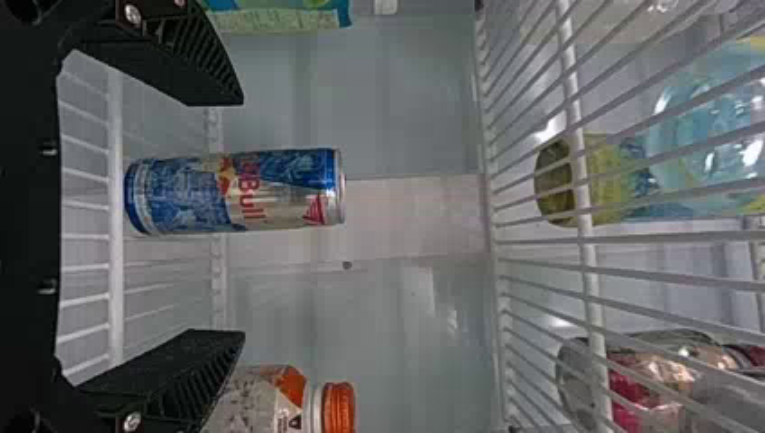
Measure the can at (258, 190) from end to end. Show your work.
Actual size ≈ 13.3 cm
Edge pixels: (124, 199), (342, 185)
Apparent size = sqrt((342 - 124)^2 + (199 - 185)^2) = 218 px
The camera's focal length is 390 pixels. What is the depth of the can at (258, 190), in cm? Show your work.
Depth = focal length * actual size / apparent size = 390 * 13.3 / 218 = 23.8 cm
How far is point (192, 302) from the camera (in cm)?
36.3
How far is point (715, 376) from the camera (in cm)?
14.5
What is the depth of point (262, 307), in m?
0.41
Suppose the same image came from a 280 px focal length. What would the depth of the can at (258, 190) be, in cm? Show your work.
Depth = focal length * actual size / apparent size = 280 * 13.3 / 218 = 17.1 cm
